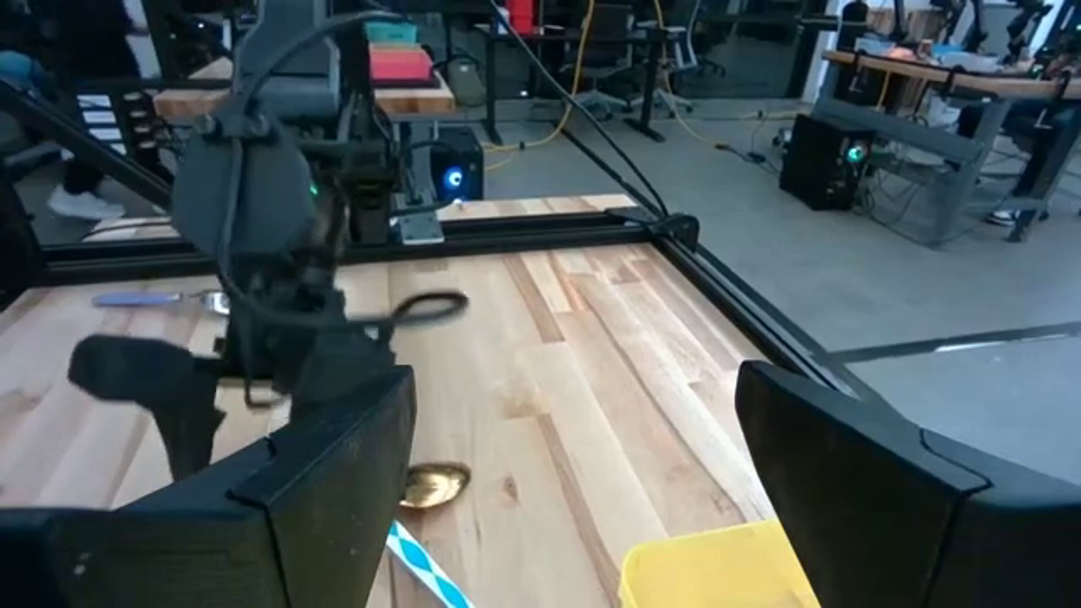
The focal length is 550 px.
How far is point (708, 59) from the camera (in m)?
5.304
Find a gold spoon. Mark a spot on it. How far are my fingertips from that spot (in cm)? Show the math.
Where the fingertips would meet: pixel (591, 395), depth ≈ 10.9 cm
Gold spoon: pixel (436, 480), depth ≈ 37.8 cm
Ahead = object depth − fingertip depth = 37.8 − 10.9 = 26.9 cm
Right of the fingertips ≈ -8.0 cm
Down from the fingertips ≈ 10.4 cm
Distance = √(ahead² + right² + down²) = √(26.9² + (-8.0)² + 10.4²) = 29.9 cm
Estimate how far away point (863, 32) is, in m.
3.401
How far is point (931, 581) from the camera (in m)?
0.067
